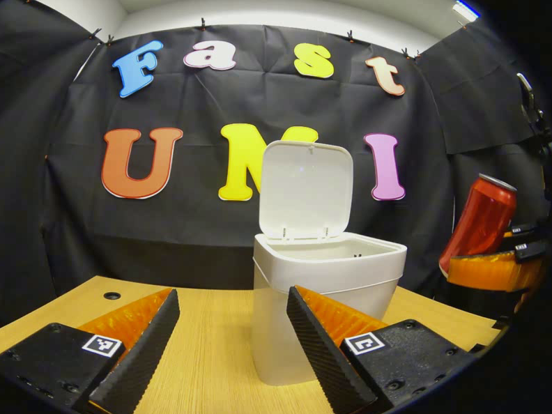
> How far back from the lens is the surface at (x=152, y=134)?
about 64.8 centimetres
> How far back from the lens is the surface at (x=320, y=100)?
about 79.5 centimetres
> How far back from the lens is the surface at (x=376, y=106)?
about 80.4 centimetres
